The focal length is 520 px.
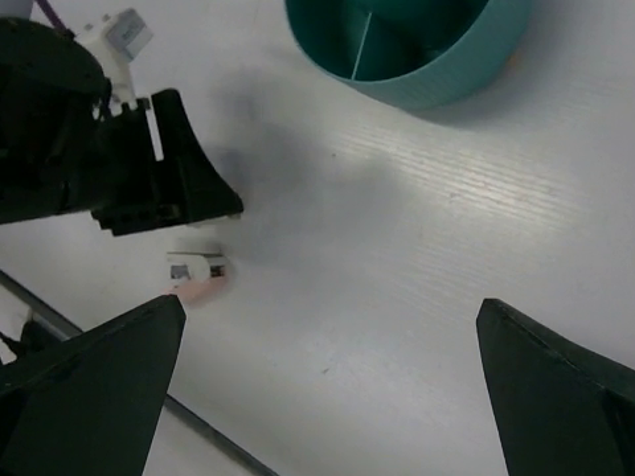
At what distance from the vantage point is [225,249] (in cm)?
49.2

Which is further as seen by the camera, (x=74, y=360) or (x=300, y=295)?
(x=300, y=295)

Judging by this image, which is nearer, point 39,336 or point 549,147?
point 549,147

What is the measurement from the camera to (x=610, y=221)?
31.8 centimetres

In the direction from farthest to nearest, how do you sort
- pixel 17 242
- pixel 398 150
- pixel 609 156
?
pixel 17 242
pixel 398 150
pixel 609 156

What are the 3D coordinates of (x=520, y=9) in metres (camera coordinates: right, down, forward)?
(0.123, -0.138, 0.306)

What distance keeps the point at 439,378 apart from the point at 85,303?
42.5 centimetres

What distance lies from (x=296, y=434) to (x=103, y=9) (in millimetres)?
504

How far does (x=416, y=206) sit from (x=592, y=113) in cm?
13.5

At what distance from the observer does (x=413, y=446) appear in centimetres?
38.8

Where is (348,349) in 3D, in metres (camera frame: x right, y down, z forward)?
(0.026, 0.091, 0.420)

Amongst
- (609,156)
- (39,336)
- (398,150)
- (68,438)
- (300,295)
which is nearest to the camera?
(68,438)

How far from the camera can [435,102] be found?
0.345 meters

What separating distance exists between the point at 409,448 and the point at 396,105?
0.255 meters

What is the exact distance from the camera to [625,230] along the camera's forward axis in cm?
31.3

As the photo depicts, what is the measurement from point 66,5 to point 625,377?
718 mm

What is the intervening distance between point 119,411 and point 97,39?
0.312 meters

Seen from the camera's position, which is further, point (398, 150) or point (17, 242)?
point (17, 242)

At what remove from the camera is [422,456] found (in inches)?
15.11

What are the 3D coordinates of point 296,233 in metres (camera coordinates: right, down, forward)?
(-0.017, -0.004, 0.449)

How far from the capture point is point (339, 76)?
1.039 feet

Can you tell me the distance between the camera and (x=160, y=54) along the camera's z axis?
545 millimetres

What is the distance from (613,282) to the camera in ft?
1.037
